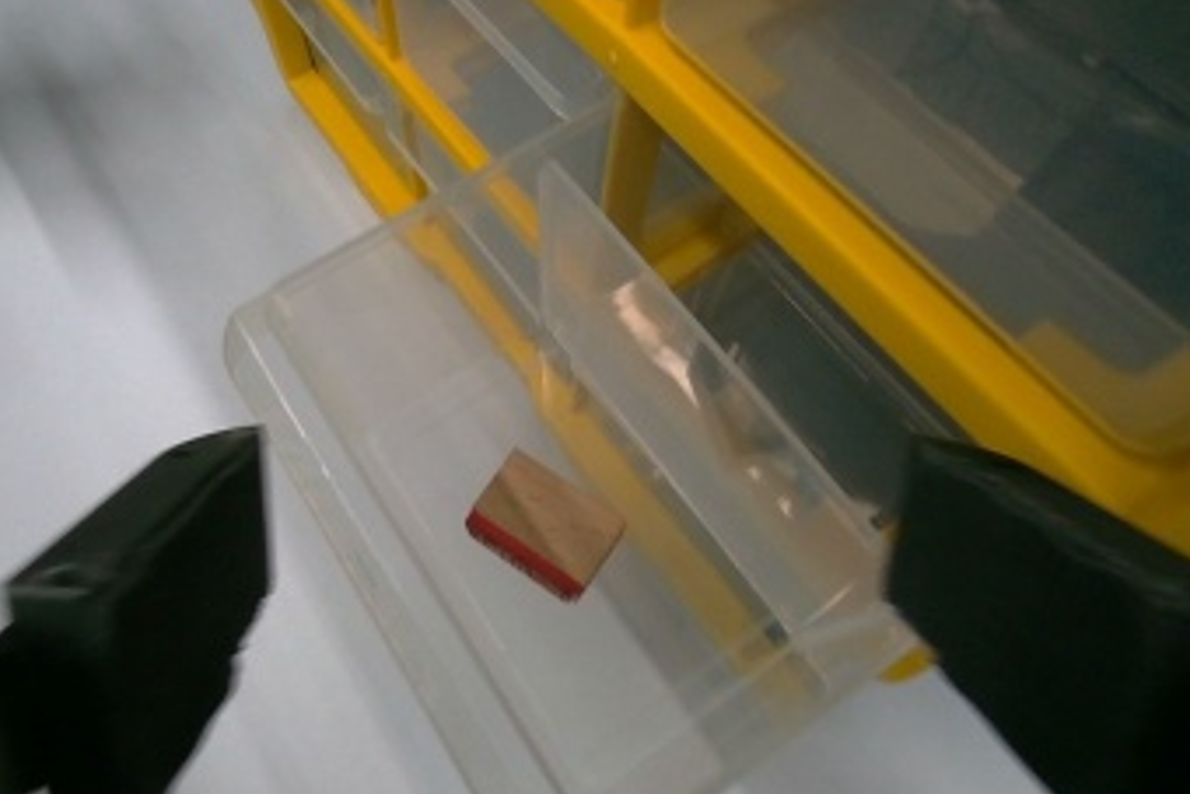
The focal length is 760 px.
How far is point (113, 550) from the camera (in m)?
0.066
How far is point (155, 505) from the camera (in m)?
0.073
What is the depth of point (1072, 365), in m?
0.115
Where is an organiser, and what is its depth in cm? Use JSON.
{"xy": [439, 383], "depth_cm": 21.8}
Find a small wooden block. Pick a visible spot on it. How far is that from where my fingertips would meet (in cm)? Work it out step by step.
Where the fingertips would meet: pixel (563, 453), depth ≈ 11.2 cm
Small wooden block: pixel (551, 529), depth ≈ 19.2 cm
Forward = object depth − fingertip depth = 19.2 − 11.2 = 8.0 cm
Right of the fingertips ≈ 0.3 cm
Down from the fingertips ≈ 2.4 cm
Total distance = √(forward² + right² + down²) = √(8.0² + 0.3² + 2.4²) = 8.4 cm
